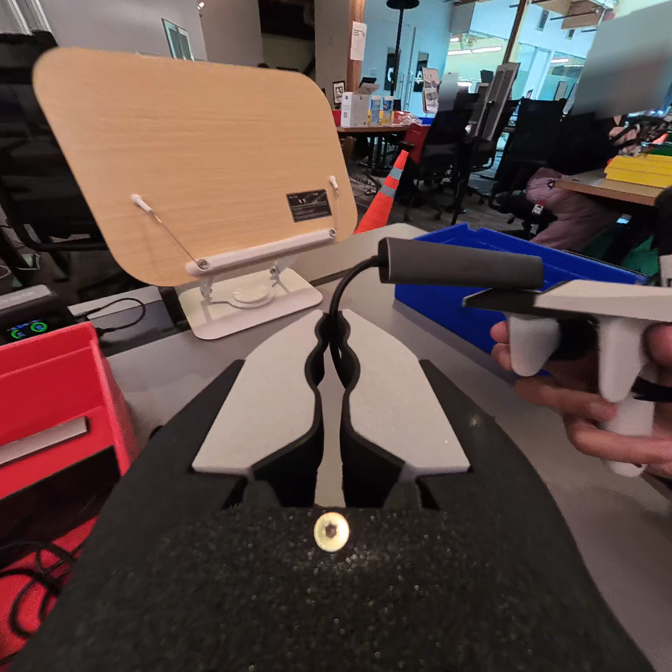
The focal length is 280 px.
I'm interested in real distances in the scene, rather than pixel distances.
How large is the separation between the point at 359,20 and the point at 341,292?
21.828 feet

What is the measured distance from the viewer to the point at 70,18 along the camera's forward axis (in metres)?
3.992

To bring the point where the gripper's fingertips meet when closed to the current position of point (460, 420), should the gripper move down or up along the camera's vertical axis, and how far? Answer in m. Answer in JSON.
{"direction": "down", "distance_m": 0.032}

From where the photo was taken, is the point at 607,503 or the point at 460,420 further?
the point at 607,503

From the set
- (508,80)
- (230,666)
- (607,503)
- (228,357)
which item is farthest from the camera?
(508,80)

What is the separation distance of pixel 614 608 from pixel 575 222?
2114mm

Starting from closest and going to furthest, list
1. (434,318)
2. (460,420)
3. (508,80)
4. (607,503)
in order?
(460,420), (607,503), (434,318), (508,80)

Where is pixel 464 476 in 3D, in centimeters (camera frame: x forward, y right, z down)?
(6.2, 2.8, 3.1)

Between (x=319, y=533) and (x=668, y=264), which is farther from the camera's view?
(x=668, y=264)

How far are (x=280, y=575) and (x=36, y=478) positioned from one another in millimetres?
364

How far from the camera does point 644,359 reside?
147 millimetres

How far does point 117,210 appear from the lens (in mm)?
296

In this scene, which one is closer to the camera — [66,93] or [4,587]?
[4,587]

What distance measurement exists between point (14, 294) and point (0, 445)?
0.187 metres

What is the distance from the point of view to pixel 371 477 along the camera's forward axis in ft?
0.233

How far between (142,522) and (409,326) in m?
0.444

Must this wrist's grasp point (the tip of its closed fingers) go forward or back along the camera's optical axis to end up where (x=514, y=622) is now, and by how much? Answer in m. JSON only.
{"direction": "back", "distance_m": 0.103}

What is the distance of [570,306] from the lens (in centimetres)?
13.1

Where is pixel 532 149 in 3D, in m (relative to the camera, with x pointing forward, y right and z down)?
(1.824, 1.271, -1.203)

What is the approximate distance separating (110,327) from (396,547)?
50.6 centimetres

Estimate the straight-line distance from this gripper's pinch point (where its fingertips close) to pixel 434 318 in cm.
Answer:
37.0

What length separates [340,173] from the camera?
44.6 centimetres

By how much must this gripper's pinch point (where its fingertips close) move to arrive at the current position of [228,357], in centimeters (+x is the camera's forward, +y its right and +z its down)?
(25.7, -15.1, 4.0)

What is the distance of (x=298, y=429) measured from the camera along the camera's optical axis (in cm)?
7.1

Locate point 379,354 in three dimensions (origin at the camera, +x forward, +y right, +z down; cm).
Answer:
(9.8, 1.5, 0.6)

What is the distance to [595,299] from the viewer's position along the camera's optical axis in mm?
129

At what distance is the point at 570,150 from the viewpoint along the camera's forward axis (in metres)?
1.656
